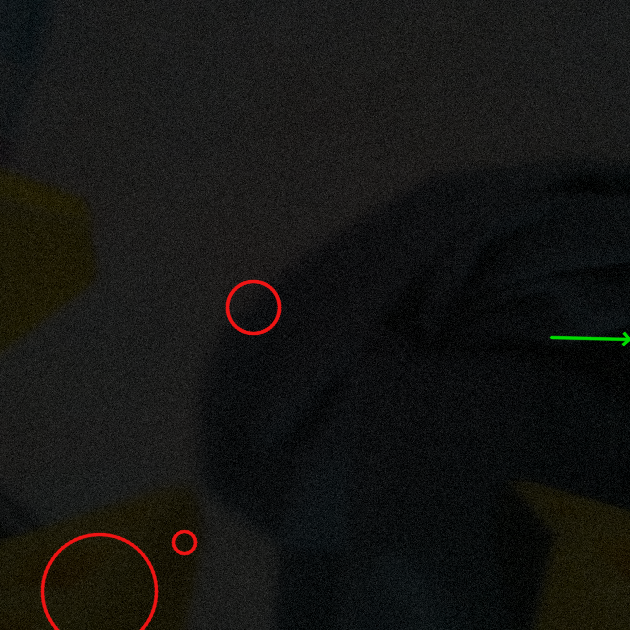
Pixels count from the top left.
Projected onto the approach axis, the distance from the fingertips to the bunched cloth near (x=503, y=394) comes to 7.3 cm.
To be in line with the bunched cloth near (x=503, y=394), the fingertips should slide 5.2 cm to the right.
